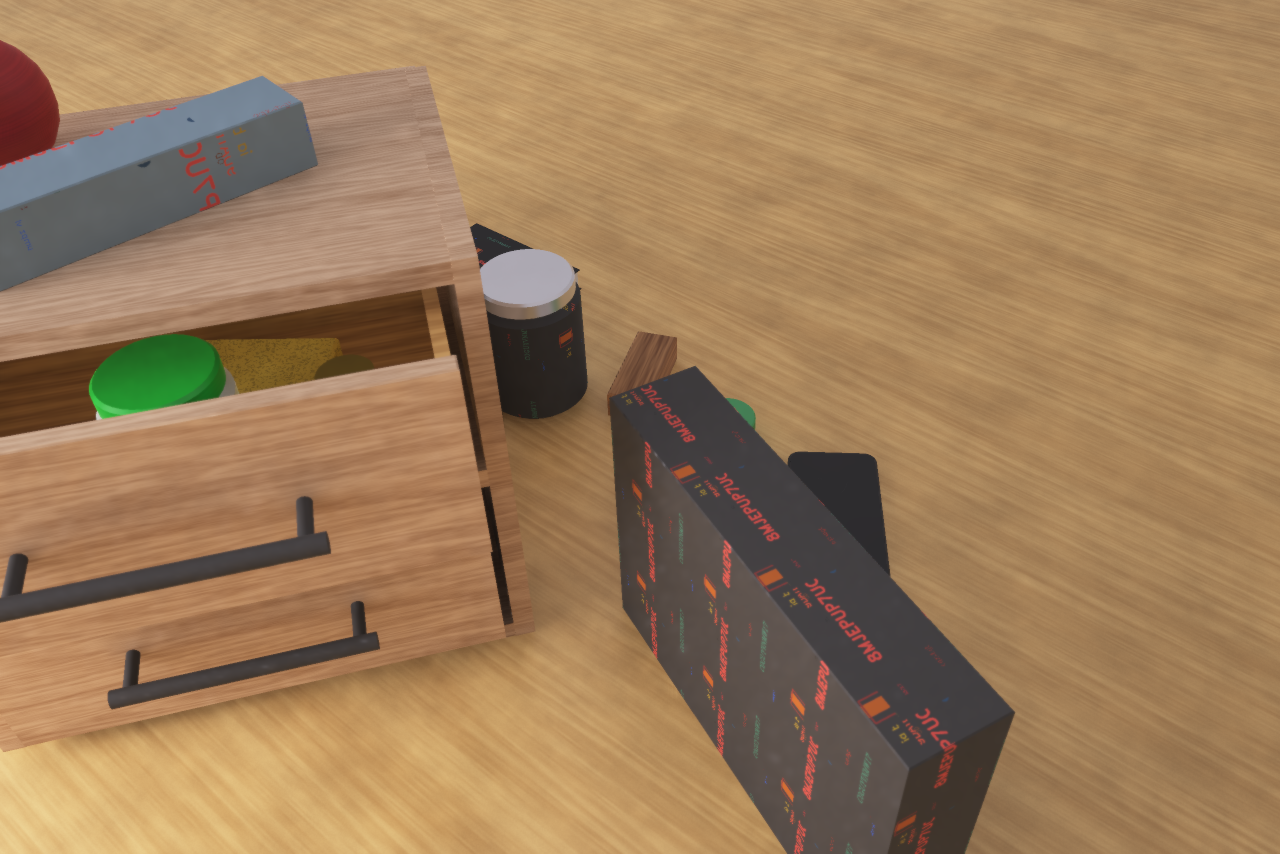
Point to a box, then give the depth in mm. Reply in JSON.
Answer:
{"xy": [793, 637], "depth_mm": 515}

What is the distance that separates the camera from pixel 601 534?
2.677ft

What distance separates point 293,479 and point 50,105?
265mm

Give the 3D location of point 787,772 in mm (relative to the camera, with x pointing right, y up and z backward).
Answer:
(78, -183, -584)

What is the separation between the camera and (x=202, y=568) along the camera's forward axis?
1.649ft

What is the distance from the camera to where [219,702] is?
2.296ft

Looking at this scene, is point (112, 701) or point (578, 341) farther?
point (578, 341)

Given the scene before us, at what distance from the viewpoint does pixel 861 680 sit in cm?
48.8

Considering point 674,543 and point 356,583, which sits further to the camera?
point 356,583

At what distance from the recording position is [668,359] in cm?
93.0

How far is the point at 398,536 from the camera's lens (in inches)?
22.39

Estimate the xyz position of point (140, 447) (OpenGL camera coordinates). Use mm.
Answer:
(-222, -9, -491)

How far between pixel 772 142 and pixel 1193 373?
523 mm

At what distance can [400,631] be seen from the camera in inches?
27.54

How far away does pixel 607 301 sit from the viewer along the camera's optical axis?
3.376 feet

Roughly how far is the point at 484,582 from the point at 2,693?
28.5 centimetres

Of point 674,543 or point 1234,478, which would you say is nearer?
point 674,543

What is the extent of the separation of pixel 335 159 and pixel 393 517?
21.3cm
